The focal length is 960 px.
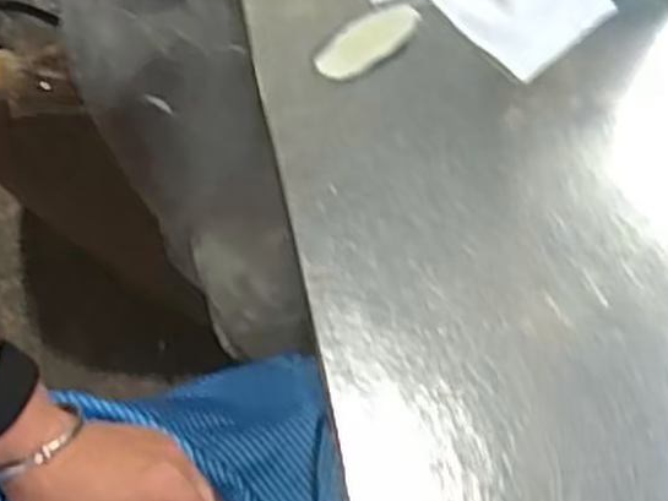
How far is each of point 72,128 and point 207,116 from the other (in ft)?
0.52

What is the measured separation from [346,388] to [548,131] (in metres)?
0.17

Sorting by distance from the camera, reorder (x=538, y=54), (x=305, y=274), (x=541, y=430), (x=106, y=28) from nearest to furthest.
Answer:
(x=541, y=430) → (x=305, y=274) → (x=538, y=54) → (x=106, y=28)

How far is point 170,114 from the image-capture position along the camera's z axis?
0.69m

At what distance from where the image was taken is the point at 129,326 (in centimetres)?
120.3

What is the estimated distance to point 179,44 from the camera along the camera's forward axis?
0.63 m

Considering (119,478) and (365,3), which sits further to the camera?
(365,3)

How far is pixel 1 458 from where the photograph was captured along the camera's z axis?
42.7 centimetres

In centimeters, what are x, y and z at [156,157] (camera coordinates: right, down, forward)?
(-13.8, -7.3, 74.8)

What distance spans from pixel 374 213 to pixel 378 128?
0.161ft

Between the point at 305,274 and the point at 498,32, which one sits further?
the point at 498,32

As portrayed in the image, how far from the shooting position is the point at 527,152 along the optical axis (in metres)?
0.47

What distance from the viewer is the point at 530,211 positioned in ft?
1.49

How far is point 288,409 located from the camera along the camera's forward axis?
1.762 feet

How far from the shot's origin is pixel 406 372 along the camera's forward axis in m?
0.42

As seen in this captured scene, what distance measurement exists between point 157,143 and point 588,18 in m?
0.35

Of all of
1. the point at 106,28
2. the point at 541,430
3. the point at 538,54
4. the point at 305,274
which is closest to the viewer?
the point at 541,430

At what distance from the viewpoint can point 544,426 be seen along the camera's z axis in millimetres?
407

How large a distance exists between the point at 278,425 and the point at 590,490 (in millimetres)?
191

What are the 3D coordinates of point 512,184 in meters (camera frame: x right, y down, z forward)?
(0.086, -0.032, 0.460)

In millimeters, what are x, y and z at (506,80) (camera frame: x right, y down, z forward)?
(89, -87, 490)

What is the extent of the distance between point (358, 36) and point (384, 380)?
0.19 m

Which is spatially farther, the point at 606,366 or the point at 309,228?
the point at 309,228
